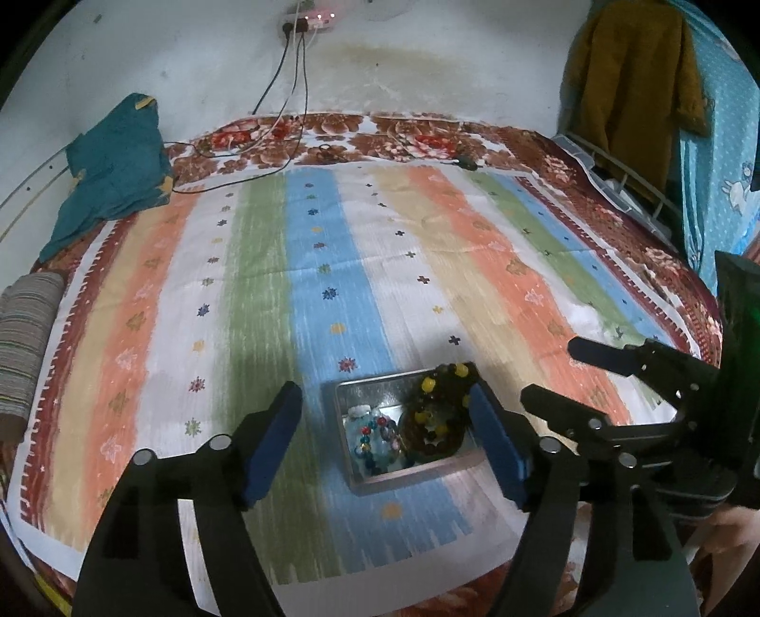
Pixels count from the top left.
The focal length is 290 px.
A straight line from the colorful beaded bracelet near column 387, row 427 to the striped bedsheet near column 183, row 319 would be 31.3 centimeters long.
